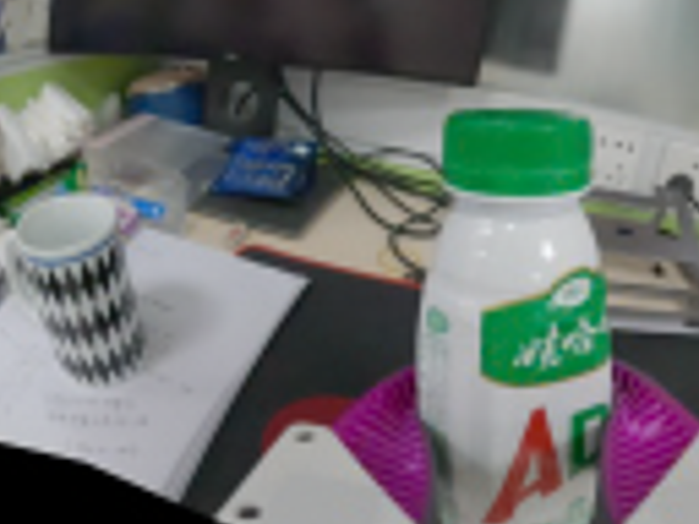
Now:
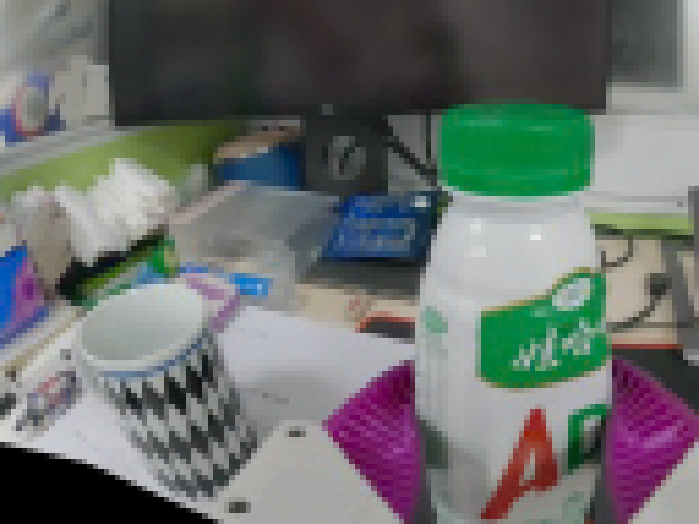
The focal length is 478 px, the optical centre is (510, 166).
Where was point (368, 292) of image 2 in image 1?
[247, 224]
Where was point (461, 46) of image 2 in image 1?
[357, 12]
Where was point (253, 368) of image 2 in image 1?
[147, 280]
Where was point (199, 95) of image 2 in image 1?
[124, 30]
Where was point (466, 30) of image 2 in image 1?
out of view
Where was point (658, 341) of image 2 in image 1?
hidden
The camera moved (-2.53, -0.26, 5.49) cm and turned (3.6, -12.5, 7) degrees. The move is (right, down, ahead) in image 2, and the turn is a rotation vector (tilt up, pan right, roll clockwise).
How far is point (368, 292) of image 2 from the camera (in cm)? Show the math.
Match in image 1: (247, 224)
Lens distortion: too large to triangulate
Depth ≈ 41.1 cm
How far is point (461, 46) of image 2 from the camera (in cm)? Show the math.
Match in image 1: (357, 12)
Lens distortion: too large to triangulate
Depth ≈ 45.2 cm
